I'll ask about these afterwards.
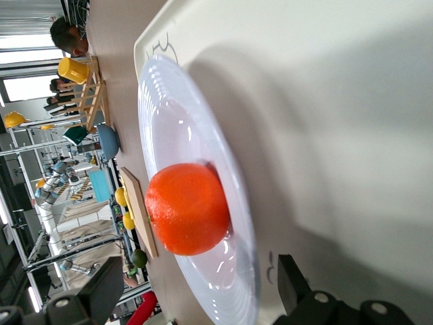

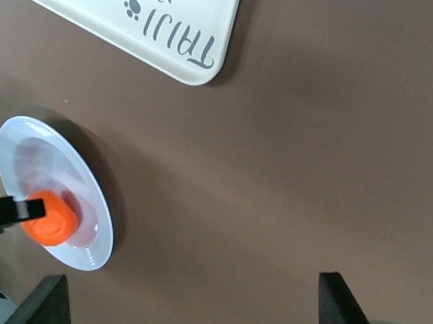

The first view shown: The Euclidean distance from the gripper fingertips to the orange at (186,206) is 0.04m.
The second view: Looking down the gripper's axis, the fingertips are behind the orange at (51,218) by 0.37m.
